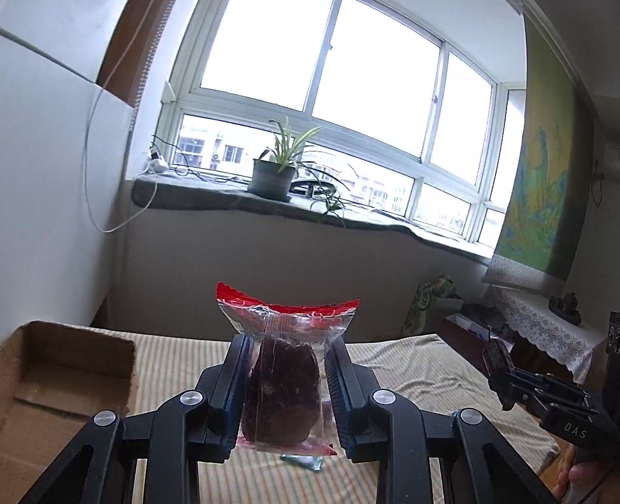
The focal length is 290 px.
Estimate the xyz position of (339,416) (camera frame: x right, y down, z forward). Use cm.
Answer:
(1.0, 4.8, 7.7)

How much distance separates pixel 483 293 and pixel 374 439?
1537 millimetres

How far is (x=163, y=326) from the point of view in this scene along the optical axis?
806mm

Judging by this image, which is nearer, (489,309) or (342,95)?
(489,309)

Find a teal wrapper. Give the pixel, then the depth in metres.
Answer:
(303, 462), 0.257 metres

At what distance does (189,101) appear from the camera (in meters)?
1.265

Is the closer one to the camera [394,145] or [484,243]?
[394,145]

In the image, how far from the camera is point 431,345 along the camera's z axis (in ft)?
1.994

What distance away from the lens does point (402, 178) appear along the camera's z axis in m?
1.889

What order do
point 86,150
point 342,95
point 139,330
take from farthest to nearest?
point 342,95, point 139,330, point 86,150

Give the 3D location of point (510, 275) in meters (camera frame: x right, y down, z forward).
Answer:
(1.098, 0.111, 1.324)

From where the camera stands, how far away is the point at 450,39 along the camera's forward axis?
160.3cm

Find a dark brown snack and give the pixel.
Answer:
(281, 393)

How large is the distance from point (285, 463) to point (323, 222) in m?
0.715

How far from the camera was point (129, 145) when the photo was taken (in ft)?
2.084

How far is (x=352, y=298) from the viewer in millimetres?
1018

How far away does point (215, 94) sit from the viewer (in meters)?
1.305

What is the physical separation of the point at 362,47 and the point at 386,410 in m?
1.971

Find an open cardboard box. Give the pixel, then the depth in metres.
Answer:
(55, 398), 0.201 metres

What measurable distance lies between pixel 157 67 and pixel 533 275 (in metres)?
2.122
